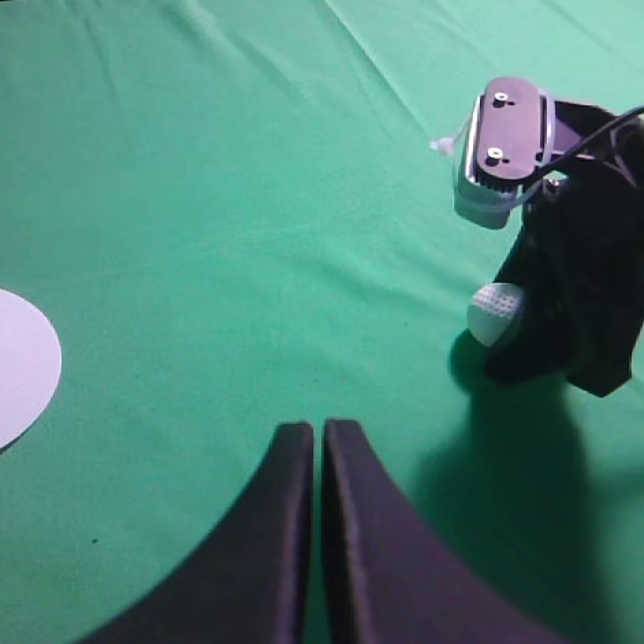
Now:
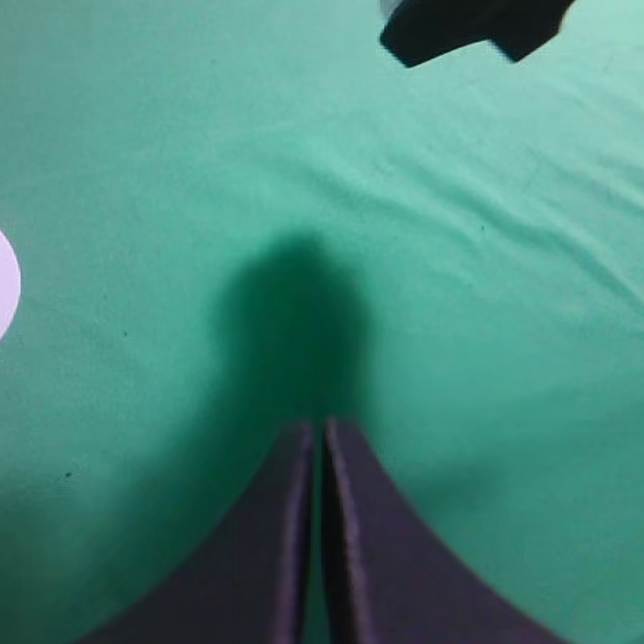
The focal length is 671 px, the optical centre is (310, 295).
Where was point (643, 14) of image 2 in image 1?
hidden
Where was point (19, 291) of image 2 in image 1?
[60, 372]
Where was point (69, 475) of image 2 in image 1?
[95, 541]
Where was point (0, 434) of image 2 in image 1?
[34, 501]
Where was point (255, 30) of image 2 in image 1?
[277, 150]
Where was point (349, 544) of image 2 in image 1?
on the gripper
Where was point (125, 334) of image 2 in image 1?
[153, 410]
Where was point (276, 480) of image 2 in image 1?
on the gripper
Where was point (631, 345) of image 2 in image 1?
[636, 423]
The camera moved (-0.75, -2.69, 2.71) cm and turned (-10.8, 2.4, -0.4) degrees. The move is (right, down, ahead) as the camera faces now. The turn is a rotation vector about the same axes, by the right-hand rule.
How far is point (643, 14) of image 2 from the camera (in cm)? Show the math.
In image 1: hidden, so can't triangulate
Estimated depth: about 50.2 cm
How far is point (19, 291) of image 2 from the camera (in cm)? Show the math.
In image 1: (60, 372)
Lens distortion: small
Without the rotation = (60, 372) rotated by (10.8, -2.4, 0.4) degrees = (28, 243)
Shift in y = 243 - 291 = -48 px
Pixels from centre = 243 - 295 = -52 px
Depth = (focal length * move down - pixels from centre * move ahead) / shift = (671 * (-2.69) - (-52) * 2.71) / (-48) = (-1804.99 - (-140.92)) / (-48) = -1664.07 / (-48) = 34.7 cm
